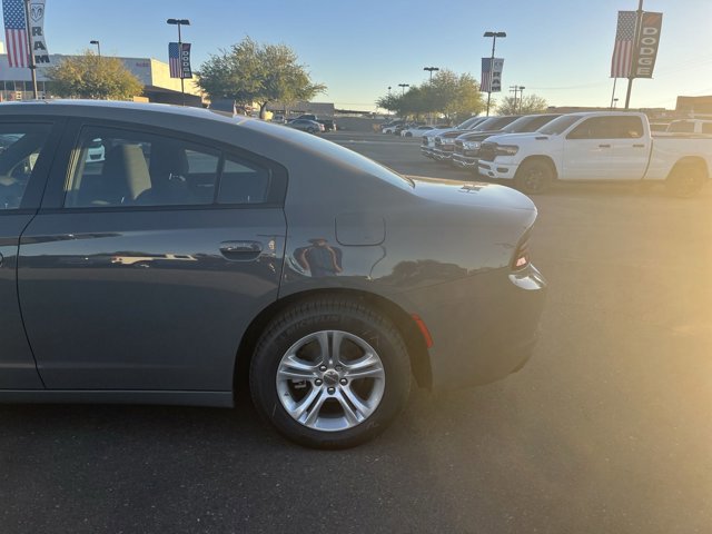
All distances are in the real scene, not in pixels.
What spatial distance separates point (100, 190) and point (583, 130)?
1248cm

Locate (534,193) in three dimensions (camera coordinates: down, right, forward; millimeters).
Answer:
(-1748, 4219, 13414)

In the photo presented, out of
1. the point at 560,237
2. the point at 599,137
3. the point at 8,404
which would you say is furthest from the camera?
the point at 599,137

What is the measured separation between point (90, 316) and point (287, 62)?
5790cm

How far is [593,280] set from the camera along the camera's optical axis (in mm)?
6086

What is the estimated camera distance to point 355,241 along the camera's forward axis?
273cm

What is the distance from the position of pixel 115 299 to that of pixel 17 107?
3.97 feet

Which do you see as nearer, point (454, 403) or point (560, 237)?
point (454, 403)

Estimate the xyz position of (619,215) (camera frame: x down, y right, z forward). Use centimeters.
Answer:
(-96, 490, 1057)

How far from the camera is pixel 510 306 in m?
2.88

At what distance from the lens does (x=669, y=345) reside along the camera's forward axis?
4383 millimetres

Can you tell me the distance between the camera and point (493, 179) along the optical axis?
49.7ft

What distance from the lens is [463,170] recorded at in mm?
18719

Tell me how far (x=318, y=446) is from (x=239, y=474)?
1.36 feet

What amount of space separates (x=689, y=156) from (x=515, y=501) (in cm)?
1337

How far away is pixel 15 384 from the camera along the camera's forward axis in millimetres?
2832

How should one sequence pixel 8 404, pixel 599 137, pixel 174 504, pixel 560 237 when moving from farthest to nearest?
pixel 599 137
pixel 560 237
pixel 8 404
pixel 174 504

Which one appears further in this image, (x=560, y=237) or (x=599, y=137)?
(x=599, y=137)

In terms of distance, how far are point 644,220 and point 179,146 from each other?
9.18 metres

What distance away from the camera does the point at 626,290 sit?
18.9 feet

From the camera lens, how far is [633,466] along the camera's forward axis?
2.83 metres

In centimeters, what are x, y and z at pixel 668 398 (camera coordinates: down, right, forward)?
(82, 194, 354)

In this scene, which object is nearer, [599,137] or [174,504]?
[174,504]
